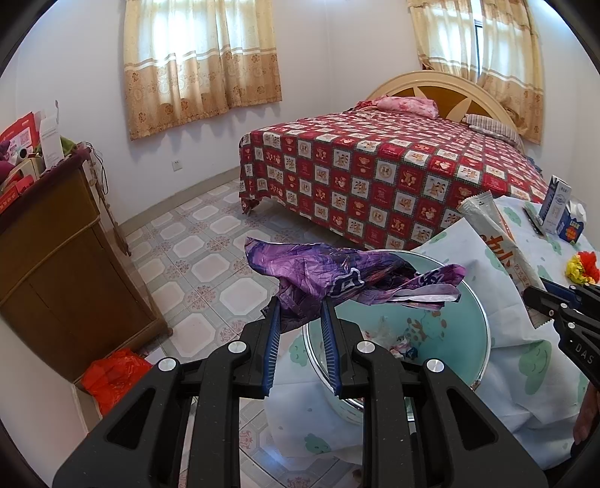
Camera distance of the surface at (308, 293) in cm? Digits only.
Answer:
11.3
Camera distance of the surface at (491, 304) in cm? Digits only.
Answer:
21.3
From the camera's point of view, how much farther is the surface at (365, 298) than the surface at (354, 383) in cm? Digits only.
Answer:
7.3
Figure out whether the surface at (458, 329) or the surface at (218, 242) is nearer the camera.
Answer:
surface at (458, 329)
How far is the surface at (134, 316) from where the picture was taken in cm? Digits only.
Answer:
69.3
